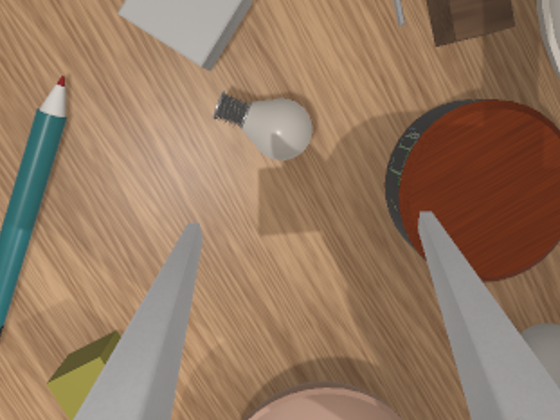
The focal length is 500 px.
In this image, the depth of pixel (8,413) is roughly 27.3 centimeters.
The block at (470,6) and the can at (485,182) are 7.8 centimeters apart.
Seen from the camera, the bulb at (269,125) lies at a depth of 21.8 centimeters.
